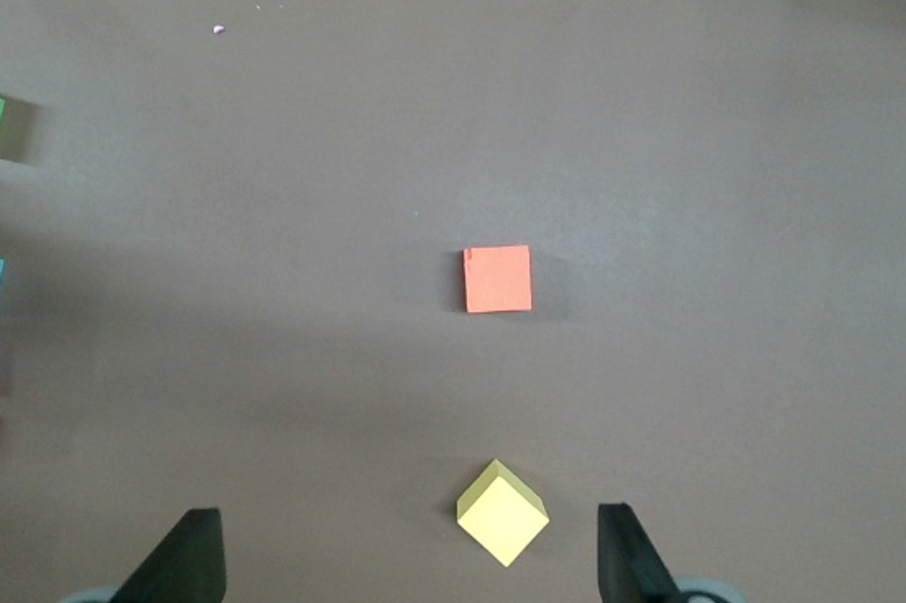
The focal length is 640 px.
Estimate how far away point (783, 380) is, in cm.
64.5
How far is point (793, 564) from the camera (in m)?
0.649
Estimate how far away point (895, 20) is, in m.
0.641
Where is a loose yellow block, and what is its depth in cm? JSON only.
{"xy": [500, 513], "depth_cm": 58.8}
